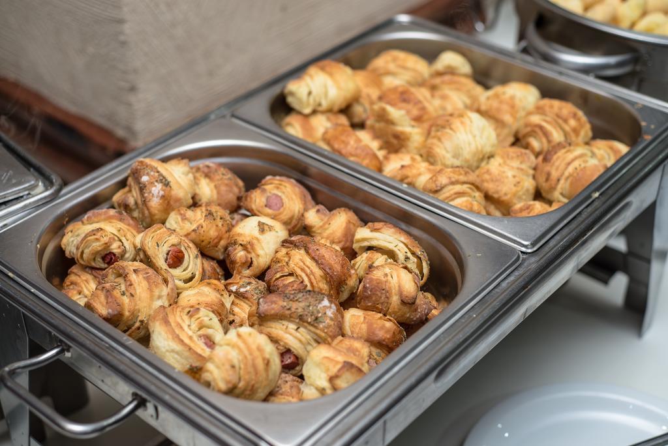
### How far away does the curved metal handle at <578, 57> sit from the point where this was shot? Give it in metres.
around 1.30 m

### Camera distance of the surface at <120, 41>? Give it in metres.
around 1.22 m

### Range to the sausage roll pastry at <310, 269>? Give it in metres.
around 0.96 m

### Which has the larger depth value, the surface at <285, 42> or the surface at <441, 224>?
the surface at <285, 42>

